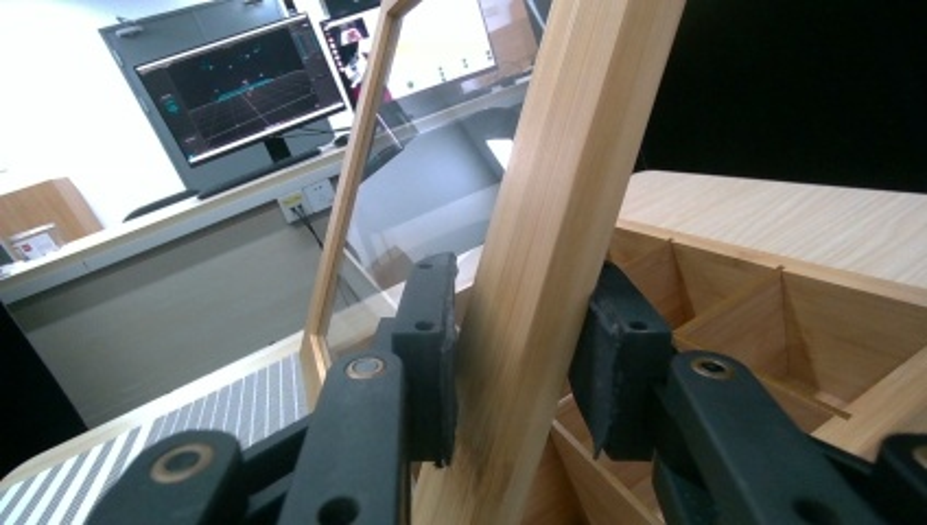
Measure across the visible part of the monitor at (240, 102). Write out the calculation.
Real span ≈ 65.6 cm
Edges: (167, 126), (336, 72)
Apparent span = √((336 - 167)² + (126 - 72)²) = 177 px
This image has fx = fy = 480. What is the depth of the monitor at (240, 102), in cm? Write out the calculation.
Distance = focal length × real span / apparent span = 480 × 65.6 / 177 = 177.9 cm
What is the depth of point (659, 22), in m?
0.071
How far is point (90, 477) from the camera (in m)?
0.399
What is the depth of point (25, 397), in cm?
106.3
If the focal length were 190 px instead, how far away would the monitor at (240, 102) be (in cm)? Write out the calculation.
Distance = focal length × real span / apparent span = 190 × 65.6 / 177 = 70.4 cm
